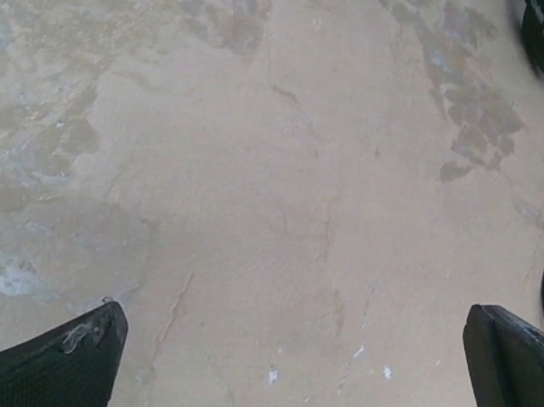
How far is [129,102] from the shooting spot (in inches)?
11.62

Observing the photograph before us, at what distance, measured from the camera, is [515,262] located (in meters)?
0.384

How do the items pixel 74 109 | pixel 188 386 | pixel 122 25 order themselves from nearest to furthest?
pixel 188 386
pixel 74 109
pixel 122 25

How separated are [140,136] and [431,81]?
0.722ft

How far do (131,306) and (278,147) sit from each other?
0.122 meters

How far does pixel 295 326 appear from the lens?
0.294m

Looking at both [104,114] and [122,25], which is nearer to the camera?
[104,114]

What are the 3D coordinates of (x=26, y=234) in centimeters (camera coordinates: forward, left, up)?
(25.4, 10.4, -1.4)

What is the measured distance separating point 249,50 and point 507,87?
0.230 meters

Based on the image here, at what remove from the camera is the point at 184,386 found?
261 millimetres

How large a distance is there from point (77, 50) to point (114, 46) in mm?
18

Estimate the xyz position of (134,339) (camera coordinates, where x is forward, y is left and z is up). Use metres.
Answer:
(0.259, 0.061, -0.061)

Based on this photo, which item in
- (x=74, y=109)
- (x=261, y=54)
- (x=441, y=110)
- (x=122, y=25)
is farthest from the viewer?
(x=441, y=110)

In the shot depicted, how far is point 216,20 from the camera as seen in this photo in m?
0.336

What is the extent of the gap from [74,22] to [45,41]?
0.73 inches

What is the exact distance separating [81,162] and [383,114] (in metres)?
0.194

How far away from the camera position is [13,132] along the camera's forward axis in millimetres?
266

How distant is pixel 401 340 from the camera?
1.053 feet

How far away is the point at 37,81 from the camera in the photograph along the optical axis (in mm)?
278

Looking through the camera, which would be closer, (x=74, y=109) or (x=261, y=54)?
(x=74, y=109)

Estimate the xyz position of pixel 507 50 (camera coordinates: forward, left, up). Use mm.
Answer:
(461, -200, 130)

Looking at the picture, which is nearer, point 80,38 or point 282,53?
point 80,38

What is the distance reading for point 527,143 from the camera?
43.4 centimetres
